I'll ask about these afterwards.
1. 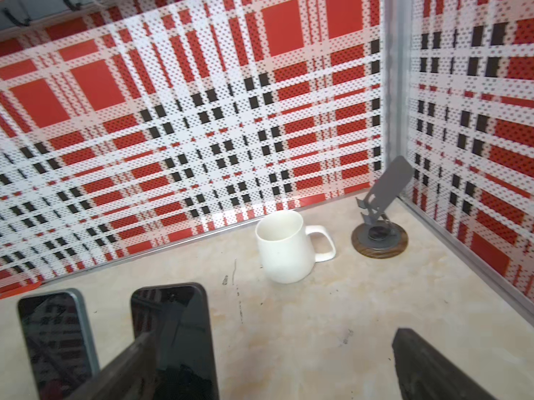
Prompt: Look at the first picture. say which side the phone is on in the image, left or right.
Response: left

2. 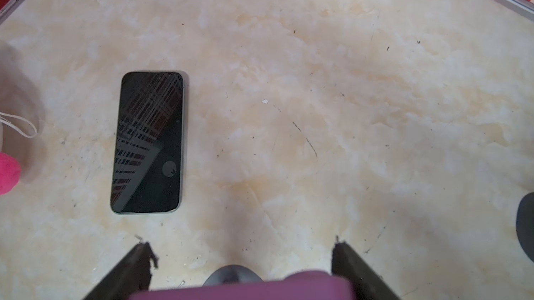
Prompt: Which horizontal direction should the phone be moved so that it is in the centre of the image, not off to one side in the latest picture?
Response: right

